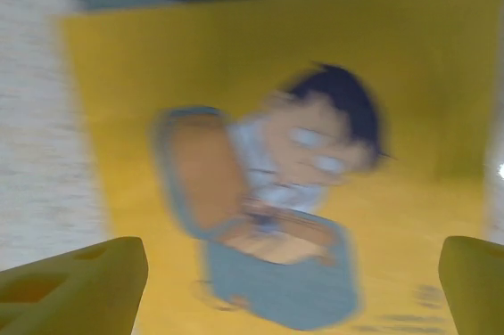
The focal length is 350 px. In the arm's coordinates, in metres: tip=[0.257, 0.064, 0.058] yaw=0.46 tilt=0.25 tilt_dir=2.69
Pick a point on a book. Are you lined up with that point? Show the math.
Book: at (285, 130)
Spot straight below the gripper: (306, 194)
Gap right in the image ≈ -0.007 m
Gap up in the image ≈ 0.025 m
Image right, in the arm's axes = (cos(yaw), sin(yaw)) = (cos(0.46), sin(0.46)) = (0.896, 0.444)
Image up, in the arm's axes = (-sin(yaw), cos(yaw)) = (-0.444, 0.896)
Move = gap right * image right + gap up * image up = -0.007 * (0.896, 0.444) + 0.025 * (-0.444, 0.896) = (-0.017, 0.019) m
Goal = tip + move = (0.257, 0.064) + (-0.017, 0.019) = (0.240, 0.083) m
Distance to move = sqrt((-0.017)^2 + 0.019^2) = 0.025 m
Lined up (within 0.02 m)? 0.025 >= 0.02, so no
